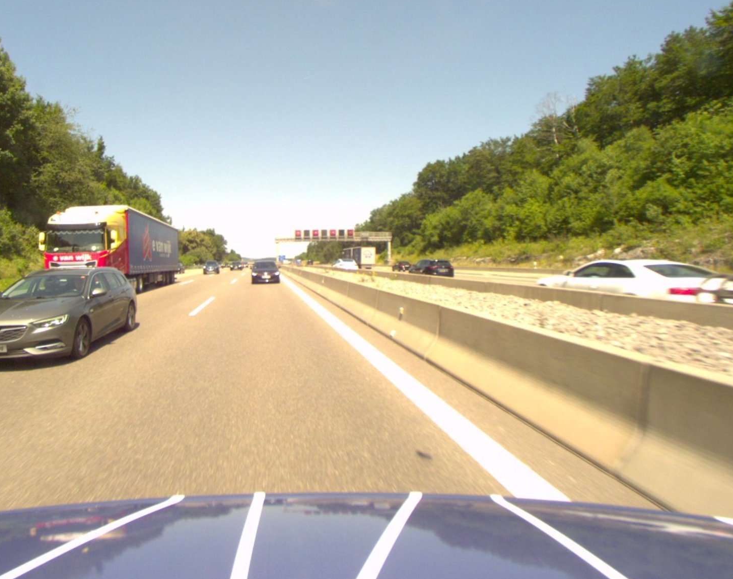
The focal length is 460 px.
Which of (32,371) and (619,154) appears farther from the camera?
(619,154)

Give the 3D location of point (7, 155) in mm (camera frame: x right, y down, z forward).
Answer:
(-31794, -11807, 34086)

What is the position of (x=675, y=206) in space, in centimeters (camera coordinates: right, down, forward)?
(2370, -697, 4399)

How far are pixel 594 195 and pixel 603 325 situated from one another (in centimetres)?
5266

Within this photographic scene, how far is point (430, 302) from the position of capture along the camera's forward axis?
10619 millimetres

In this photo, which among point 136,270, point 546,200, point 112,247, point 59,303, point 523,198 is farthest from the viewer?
point 523,198

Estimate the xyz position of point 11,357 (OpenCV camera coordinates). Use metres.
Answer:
(-4.94, 0.97, 5.51)

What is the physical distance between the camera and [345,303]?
44.9 ft

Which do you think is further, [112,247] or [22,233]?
[22,233]

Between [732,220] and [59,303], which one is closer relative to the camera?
[59,303]

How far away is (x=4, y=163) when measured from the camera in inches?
1522

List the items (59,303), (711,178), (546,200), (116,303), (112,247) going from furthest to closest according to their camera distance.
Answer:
1. (546,200)
2. (711,178)
3. (112,247)
4. (116,303)
5. (59,303)

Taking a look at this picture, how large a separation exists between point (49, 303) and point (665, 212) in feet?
158

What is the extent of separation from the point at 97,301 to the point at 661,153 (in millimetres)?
51313

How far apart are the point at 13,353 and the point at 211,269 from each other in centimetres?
4711

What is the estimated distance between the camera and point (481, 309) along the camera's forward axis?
30.3ft

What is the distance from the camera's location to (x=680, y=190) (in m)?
44.3

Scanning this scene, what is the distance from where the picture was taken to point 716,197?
1649 inches

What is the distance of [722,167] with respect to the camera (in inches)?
1636

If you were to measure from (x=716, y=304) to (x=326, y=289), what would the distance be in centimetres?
1146

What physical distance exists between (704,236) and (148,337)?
4039 cm

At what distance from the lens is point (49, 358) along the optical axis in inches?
235

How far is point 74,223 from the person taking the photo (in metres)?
15.3
